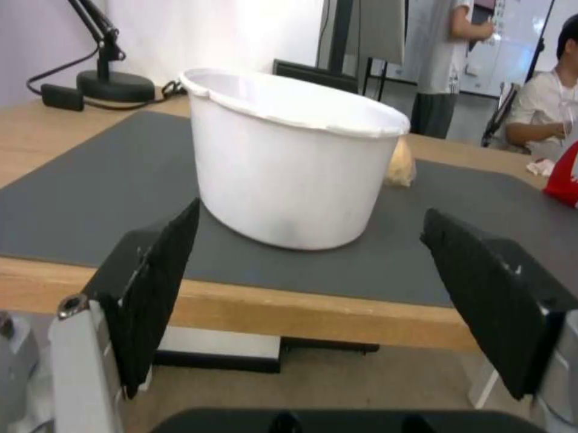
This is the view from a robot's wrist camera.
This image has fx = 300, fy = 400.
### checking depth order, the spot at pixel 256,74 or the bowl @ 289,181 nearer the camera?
The bowl @ 289,181

